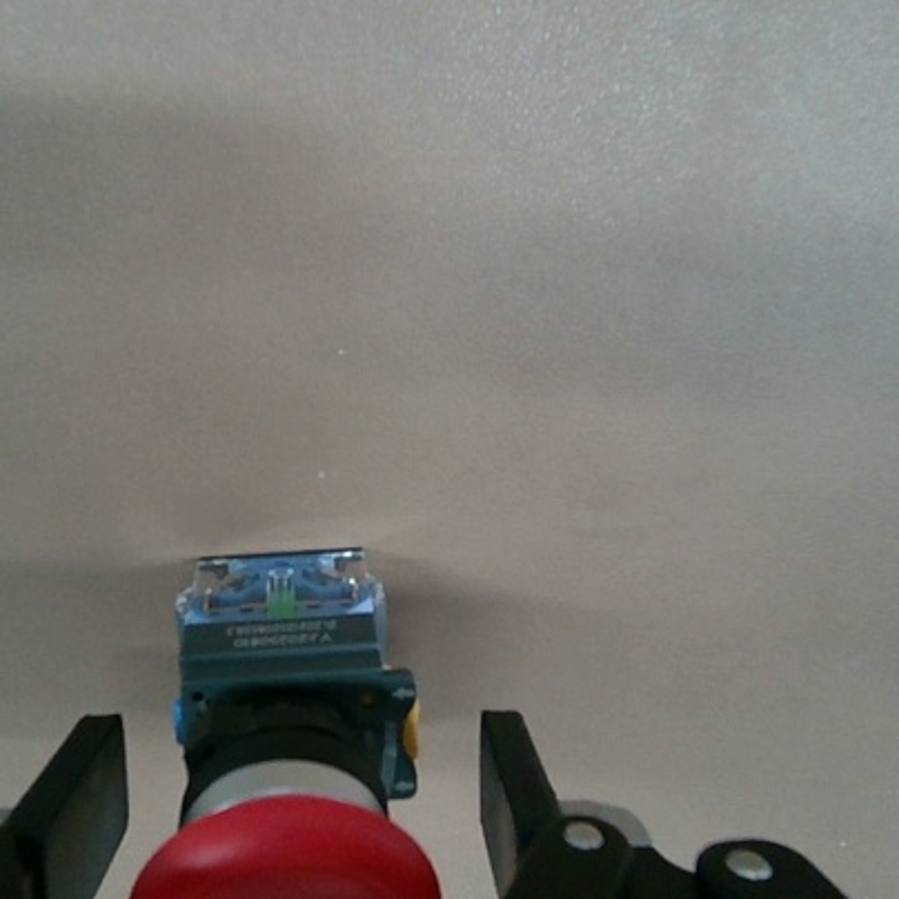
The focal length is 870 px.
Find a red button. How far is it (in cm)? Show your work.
Location: (274, 873)
Edge pixels: (141, 873), (432, 873)
Span in the image = 432 - 141 = 291 px
Actual span: about 3.9 cm
Distance from the camera = focal length * actual span / span in the image = 870 * 3.9 / 291 = 11.7 cm
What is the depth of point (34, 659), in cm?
17.4
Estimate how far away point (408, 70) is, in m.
0.142
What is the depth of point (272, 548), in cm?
17.0
